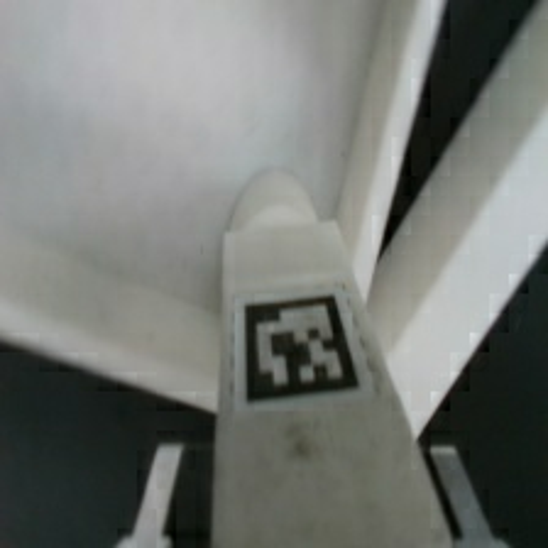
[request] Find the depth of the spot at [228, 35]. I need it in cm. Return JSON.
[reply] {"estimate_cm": 12.0}
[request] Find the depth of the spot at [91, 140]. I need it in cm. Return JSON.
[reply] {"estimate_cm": 12.4}
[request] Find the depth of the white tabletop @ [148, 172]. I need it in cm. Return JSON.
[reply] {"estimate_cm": 12.7}
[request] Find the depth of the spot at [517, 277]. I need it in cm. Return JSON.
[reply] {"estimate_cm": 11.7}
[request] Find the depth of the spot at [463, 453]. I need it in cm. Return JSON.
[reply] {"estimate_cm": 16.5}
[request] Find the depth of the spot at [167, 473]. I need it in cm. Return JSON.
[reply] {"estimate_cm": 7.7}
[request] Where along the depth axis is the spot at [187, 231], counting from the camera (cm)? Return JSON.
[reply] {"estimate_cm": 13.2}
